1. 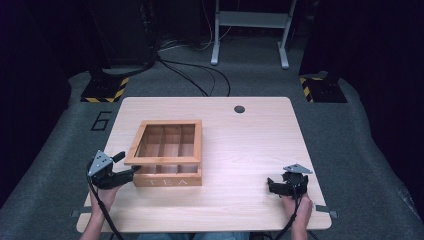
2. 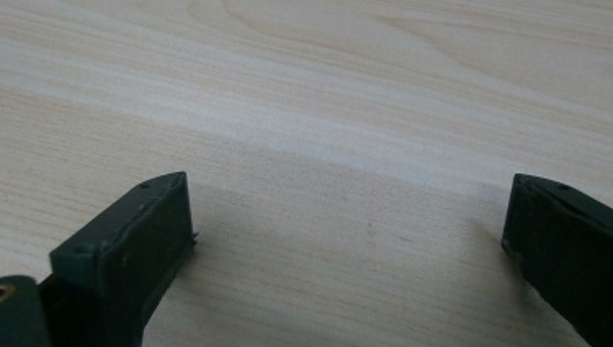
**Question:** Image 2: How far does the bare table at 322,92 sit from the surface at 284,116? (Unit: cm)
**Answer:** 2.0

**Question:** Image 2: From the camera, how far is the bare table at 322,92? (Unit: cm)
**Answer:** 15.1

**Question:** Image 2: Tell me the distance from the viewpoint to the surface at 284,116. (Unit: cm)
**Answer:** 14.6

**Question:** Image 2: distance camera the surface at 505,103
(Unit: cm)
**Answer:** 14.7

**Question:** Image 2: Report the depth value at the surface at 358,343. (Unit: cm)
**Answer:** 10.9

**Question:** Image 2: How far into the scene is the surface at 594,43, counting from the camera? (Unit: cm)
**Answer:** 16.1

